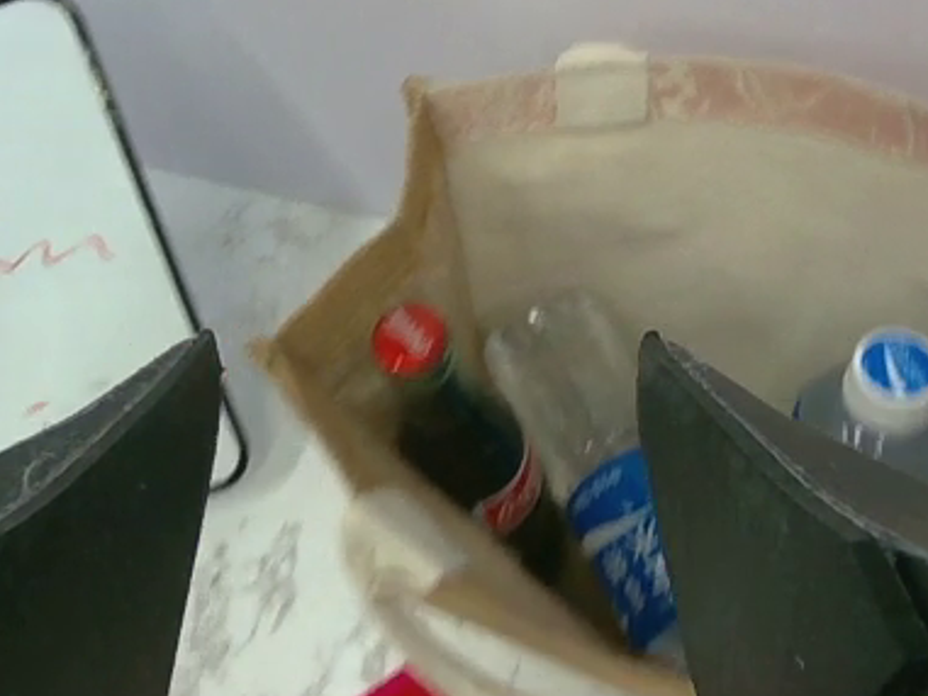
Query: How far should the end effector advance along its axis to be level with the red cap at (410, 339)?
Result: ~10.5 cm.
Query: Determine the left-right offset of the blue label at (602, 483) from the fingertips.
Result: 7.2 cm right.
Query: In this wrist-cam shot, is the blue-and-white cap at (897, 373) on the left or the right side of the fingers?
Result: Right.
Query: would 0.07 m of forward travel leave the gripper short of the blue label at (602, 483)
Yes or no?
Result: Yes.
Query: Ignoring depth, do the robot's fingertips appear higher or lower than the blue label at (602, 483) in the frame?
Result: Higher.
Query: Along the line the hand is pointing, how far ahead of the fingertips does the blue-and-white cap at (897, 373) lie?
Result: ~9.2 cm.
